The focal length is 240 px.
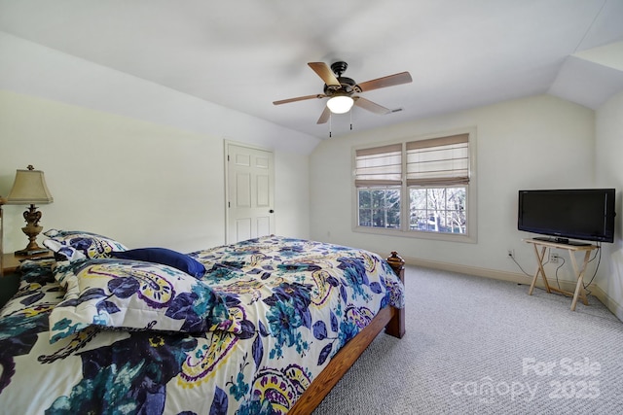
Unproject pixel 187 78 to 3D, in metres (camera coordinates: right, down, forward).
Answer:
(-1.31, -1.37, 2.58)

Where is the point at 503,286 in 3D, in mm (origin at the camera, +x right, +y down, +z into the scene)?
(2485, 1019, 3156)

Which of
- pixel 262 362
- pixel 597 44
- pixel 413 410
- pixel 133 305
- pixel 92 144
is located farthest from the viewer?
pixel 92 144

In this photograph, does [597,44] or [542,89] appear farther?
[542,89]

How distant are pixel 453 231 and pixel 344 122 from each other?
2.48m

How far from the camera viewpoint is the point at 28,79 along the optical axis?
216 centimetres

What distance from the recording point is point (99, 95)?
252 cm

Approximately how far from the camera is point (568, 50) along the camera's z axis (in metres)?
2.11

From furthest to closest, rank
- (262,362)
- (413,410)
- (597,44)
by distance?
(597,44)
(413,410)
(262,362)

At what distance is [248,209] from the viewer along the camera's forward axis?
4211 mm

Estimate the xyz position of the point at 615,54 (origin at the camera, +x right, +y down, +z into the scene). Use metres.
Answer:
(2.52, -1.27, 2.02)

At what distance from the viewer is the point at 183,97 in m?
2.96

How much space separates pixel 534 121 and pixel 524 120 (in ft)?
0.36

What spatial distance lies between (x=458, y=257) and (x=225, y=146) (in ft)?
13.1

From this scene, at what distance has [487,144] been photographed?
11.4ft

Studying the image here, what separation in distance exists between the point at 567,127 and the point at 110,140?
17.5ft

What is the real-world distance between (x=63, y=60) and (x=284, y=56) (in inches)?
76.5

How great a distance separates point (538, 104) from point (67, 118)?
5384 millimetres

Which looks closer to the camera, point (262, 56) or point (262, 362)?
point (262, 362)

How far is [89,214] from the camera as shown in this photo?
2.58 meters

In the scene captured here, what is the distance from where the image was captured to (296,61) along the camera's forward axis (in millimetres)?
2287

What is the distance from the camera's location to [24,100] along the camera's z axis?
224 cm
